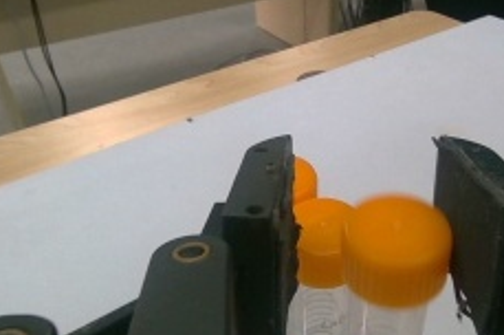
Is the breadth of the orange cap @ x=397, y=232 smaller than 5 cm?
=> Yes.
